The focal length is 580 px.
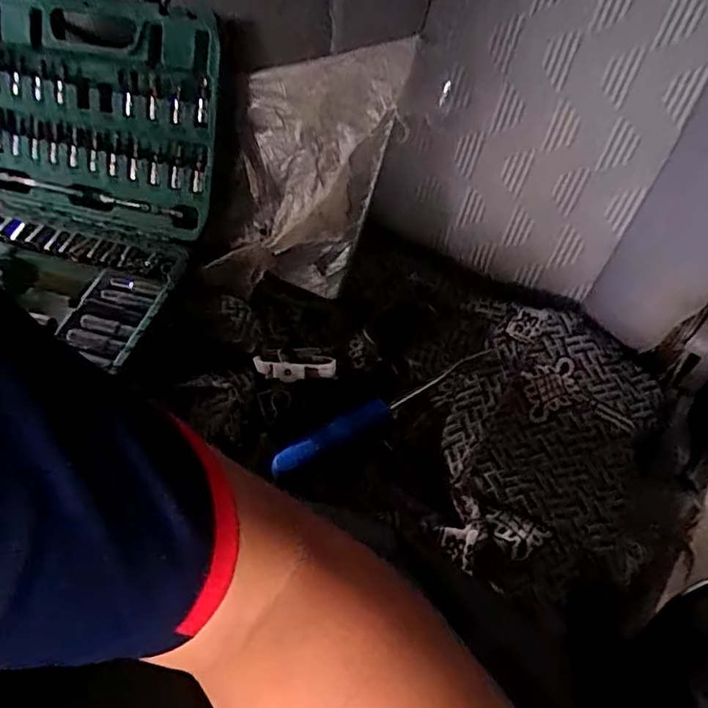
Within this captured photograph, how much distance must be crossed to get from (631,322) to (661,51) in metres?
0.20

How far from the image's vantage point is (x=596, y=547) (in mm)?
415

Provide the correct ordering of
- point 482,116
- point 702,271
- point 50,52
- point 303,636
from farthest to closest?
point 50,52, point 482,116, point 702,271, point 303,636

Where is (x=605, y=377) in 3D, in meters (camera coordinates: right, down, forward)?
(0.204, 0.019, 0.471)

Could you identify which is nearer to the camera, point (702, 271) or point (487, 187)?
point (702, 271)

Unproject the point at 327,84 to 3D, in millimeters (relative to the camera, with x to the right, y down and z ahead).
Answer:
(-22, -226, 487)

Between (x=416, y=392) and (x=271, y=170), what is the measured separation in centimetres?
23.8

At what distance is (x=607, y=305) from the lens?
499mm

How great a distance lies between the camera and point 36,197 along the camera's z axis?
1.958ft

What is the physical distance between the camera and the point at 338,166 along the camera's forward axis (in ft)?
1.58

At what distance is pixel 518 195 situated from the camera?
1.634ft

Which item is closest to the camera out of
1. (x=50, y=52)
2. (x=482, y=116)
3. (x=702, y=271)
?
(x=702, y=271)

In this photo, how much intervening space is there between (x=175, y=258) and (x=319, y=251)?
0.454 feet

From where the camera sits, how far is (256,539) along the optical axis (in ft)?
0.78

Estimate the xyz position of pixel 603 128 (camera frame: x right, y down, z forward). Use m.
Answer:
(0.189, -0.170, 0.440)

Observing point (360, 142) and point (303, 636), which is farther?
point (360, 142)

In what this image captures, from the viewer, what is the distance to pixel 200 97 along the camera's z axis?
51.2 centimetres

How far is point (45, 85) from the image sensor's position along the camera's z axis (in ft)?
1.84

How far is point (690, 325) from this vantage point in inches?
18.32

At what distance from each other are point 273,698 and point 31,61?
608 mm

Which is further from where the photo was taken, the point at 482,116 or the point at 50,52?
the point at 50,52

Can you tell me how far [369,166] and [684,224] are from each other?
245 mm

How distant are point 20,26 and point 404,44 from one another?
370mm
